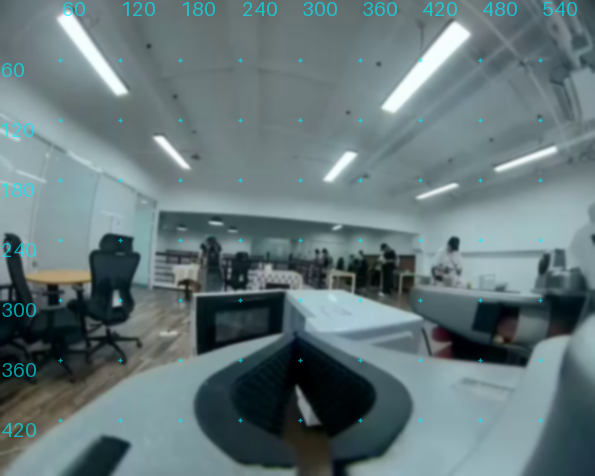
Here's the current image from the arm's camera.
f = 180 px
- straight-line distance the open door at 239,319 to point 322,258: 5.22 m.
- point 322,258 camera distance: 5.69 m.
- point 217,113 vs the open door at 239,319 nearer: The open door at 239,319.
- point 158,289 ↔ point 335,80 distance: 5.88 m.
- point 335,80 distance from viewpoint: 2.17 m.
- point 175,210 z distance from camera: 4.30 m.
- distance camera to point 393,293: 5.83 m.
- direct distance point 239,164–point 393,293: 6.54 m.
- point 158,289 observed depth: 3.90 m.
